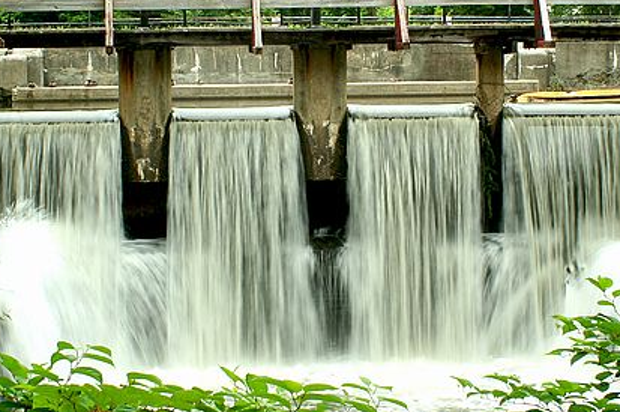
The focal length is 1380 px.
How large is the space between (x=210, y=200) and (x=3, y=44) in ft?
10.1

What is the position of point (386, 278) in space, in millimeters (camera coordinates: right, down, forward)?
(923, 878, 16597)

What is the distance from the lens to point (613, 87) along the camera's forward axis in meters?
25.3

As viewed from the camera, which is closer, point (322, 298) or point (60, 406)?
point (60, 406)

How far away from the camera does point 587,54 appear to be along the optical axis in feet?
83.6

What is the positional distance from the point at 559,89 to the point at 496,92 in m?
8.02

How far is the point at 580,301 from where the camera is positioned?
16284 mm

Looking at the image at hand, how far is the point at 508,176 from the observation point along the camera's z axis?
1696cm

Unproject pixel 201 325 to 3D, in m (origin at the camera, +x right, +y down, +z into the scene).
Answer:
(-1.27, 1.40, 16.17)

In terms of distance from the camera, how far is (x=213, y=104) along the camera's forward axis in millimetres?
23944

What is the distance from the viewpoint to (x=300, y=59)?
17066 millimetres

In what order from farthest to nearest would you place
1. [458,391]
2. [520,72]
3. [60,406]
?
[520,72] → [458,391] → [60,406]

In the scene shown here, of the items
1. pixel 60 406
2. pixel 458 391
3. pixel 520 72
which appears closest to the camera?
pixel 60 406

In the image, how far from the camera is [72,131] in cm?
1661

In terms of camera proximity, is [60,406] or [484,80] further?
[484,80]

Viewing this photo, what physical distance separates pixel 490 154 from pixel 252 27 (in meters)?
3.28

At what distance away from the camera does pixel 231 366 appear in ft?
53.7

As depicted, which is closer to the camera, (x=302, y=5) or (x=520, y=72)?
(x=302, y=5)

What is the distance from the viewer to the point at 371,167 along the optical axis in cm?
1678

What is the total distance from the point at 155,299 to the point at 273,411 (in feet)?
37.0

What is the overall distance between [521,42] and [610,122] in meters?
1.54

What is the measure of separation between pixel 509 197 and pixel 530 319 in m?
1.55

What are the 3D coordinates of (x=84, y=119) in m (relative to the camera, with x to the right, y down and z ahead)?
(-2.76, -1.06, 16.99)
